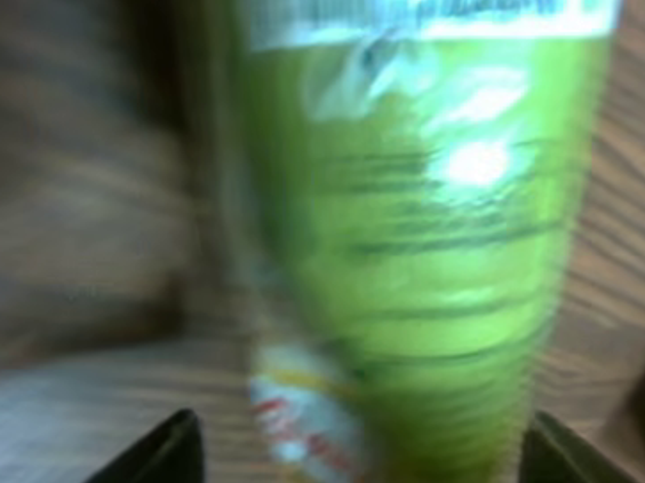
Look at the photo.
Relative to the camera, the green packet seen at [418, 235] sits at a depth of 0.068 metres.
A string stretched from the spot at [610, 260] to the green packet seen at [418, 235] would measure 0.138 metres.
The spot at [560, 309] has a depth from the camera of 0.174 metres.
